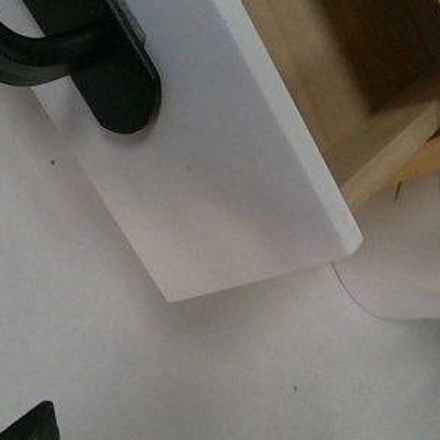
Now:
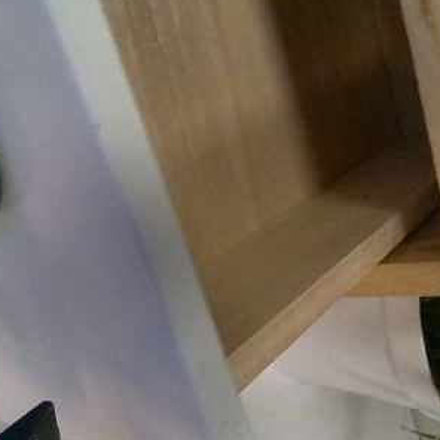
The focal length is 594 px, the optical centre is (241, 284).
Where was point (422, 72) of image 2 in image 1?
out of view
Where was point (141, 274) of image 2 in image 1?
[266, 114]
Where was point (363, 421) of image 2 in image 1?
out of view
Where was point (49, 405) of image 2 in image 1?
on the gripper
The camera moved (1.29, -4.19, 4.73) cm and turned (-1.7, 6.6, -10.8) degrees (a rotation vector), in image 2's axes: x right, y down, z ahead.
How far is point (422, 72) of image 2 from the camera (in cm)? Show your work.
In image 1: out of view, so can't triangulate
Depth ~ 15.4 cm
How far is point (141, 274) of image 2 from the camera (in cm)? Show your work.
In image 1: (266, 114)
Lens distortion: small
Corrected for the turn = (266, 114) rotated by (1.7, -6.6, 10.8) degrees = (231, 96)
Disparity in y = 96 - 274 = -178 px
Pixels from centre = 96 - 284 = -188 px
Depth = (focal length * move down - pixels from centre * move ahead) / disparity = (594 * (-4.19) - (-188) * 4.73) / (-178) = (-2488.86 - (-889.24)) / (-178) = -1599.62 / (-178) = 9.0 cm
